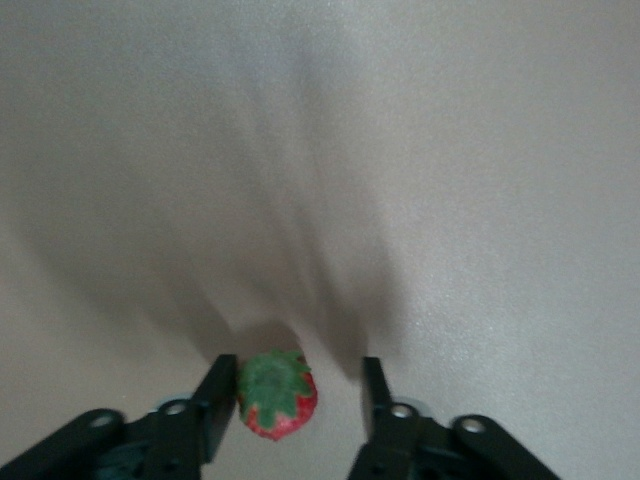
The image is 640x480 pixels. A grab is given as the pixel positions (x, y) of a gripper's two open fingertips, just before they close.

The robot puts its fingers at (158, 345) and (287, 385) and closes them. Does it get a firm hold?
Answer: No

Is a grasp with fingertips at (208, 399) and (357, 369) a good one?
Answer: Yes

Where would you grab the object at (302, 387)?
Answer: [[215, 362], [344, 399]]

